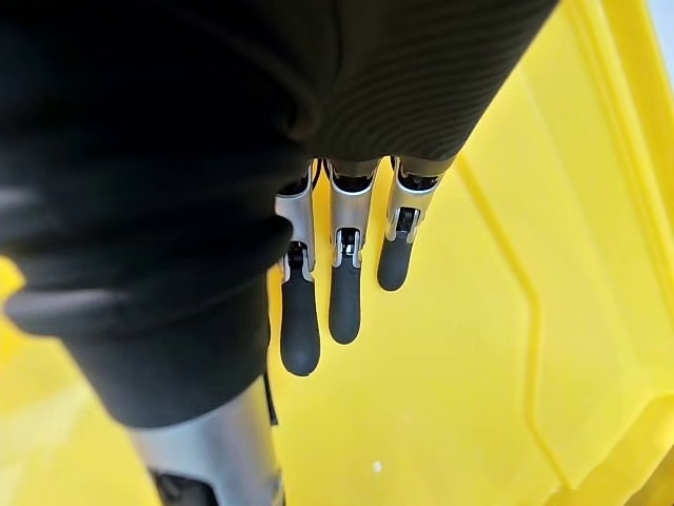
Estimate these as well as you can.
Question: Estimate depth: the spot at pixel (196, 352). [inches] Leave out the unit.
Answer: 2.1

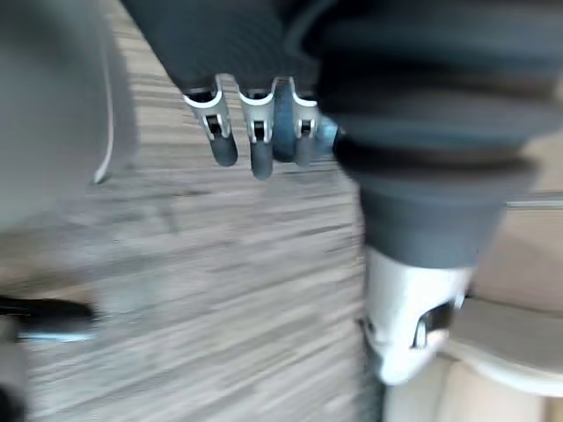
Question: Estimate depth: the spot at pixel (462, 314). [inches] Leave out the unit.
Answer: 29.9

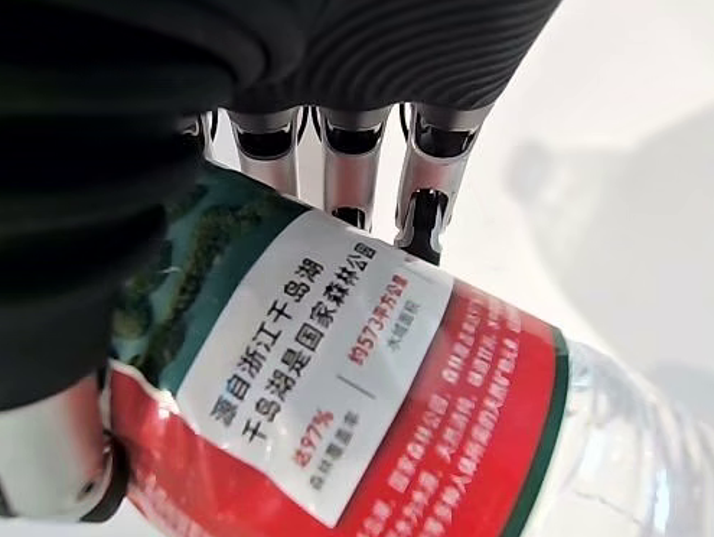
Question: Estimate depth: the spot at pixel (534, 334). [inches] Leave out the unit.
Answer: 3.6

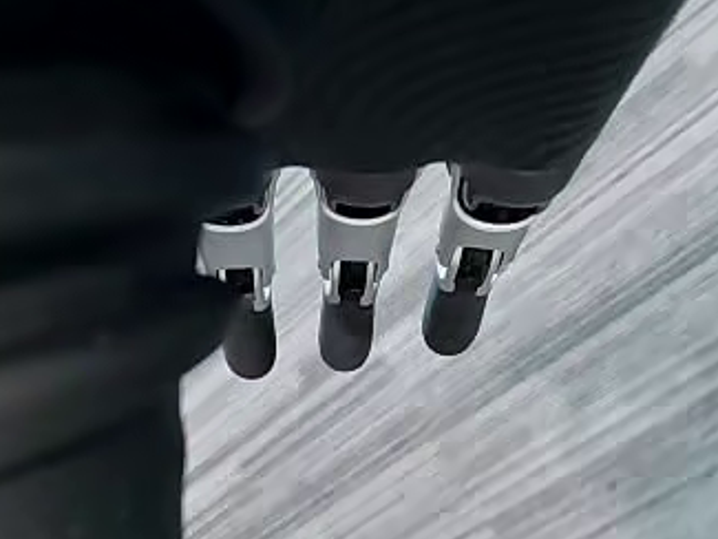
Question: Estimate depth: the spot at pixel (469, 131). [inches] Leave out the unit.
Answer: 3.3

